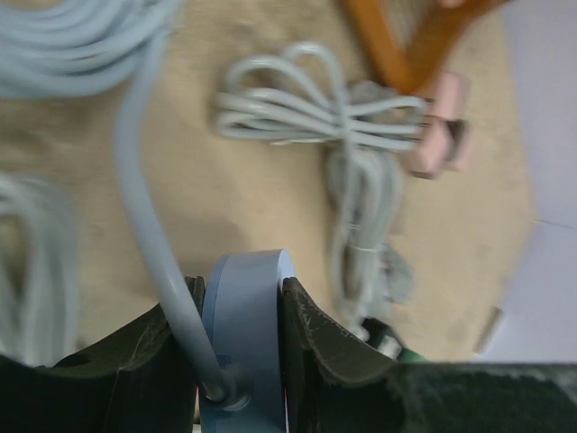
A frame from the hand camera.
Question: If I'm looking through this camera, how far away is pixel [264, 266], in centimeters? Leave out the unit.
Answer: 13.7

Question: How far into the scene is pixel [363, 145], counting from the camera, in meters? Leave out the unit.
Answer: 0.268

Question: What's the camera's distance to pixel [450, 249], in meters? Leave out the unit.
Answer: 0.521

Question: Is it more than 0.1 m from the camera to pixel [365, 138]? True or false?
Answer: True

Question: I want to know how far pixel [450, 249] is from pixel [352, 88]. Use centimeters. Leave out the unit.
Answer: 32.7

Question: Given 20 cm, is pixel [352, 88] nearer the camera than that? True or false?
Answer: False

